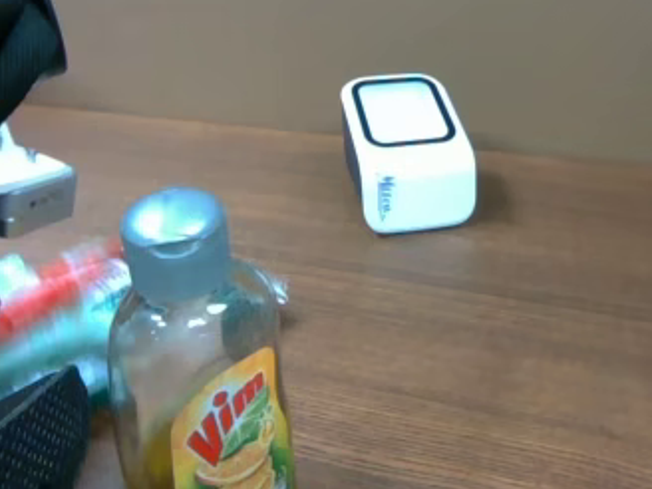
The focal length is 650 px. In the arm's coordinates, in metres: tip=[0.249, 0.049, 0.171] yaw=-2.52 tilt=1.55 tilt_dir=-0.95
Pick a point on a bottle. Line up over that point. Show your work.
Bottle: at (195, 370)
Where the gripper would land: below the picture
Error right in the picture: about -0.063 m
Error up in the picture: about 0.082 m
Picture right, in the arm's axes = (cos(yaw), sin(yaw)) = (cos(-2.52), sin(-2.52)) = (-0.813, -0.582)
Picture up, in the arm's axes = (-sin(yaw), cos(yaw)) = (0.582, -0.813)
Move = error right * picture right + error up * picture up = -0.063 * (-0.813, -0.582) + 0.082 * (0.582, -0.813) = (0.099, -0.030) m
New position = tip + move = (0.249, 0.049) + (0.099, -0.030) = (0.348, 0.019) m
Length of the move = sqrt(0.099^2 + (-0.030)^2) = 0.103 m
Lined up before moving (within 0.02 m)? 0.103 >= 0.02, so no
